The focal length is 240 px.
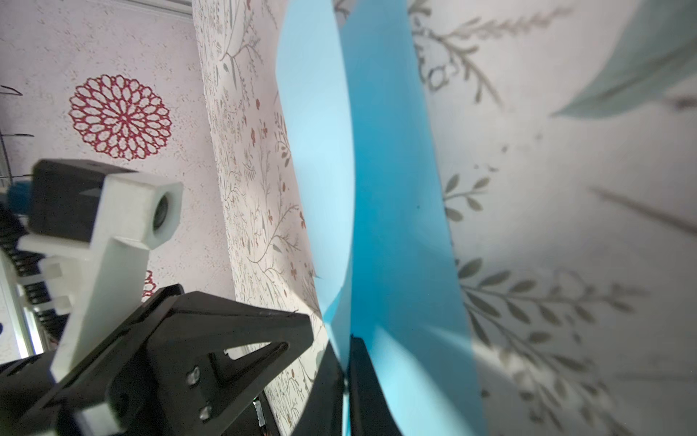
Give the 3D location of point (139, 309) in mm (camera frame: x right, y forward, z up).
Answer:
(-124, 145, -54)

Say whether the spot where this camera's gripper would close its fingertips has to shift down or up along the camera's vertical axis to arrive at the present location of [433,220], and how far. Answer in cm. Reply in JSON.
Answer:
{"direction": "up", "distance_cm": 4.8}

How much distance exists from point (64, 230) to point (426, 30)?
0.509ft

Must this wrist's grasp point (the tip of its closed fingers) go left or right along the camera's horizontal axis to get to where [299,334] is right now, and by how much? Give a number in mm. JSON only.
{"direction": "left", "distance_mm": 28}

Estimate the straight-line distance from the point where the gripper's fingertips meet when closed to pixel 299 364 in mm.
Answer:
161

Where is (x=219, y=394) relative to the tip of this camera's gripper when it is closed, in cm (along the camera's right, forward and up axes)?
(-7.2, 4.5, -4.7)

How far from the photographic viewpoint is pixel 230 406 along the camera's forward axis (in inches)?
5.21

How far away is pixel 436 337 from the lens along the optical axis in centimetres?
8.2

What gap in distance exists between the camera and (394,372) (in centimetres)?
10.5

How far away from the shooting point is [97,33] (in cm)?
50.6

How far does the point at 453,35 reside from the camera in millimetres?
62

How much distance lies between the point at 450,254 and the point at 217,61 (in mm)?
422

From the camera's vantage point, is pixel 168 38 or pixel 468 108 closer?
pixel 468 108

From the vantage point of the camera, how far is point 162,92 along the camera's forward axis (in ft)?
1.875

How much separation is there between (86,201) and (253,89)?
157 millimetres

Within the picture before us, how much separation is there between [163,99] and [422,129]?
0.715m

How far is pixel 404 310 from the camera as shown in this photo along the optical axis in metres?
0.093

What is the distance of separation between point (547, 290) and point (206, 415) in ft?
0.530

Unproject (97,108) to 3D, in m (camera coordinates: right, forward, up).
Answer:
(-0.530, 0.515, 0.206)

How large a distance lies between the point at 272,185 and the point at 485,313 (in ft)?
0.618

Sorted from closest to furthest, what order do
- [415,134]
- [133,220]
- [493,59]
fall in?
1. [493,59]
2. [415,134]
3. [133,220]

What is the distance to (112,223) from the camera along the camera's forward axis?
106 mm

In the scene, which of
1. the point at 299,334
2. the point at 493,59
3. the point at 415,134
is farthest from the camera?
the point at 299,334

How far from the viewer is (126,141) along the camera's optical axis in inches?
21.41

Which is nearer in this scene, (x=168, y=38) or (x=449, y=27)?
(x=449, y=27)

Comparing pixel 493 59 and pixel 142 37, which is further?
pixel 142 37

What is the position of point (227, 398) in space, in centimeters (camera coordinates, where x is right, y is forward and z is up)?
(-6.8, 13.7, -9.8)
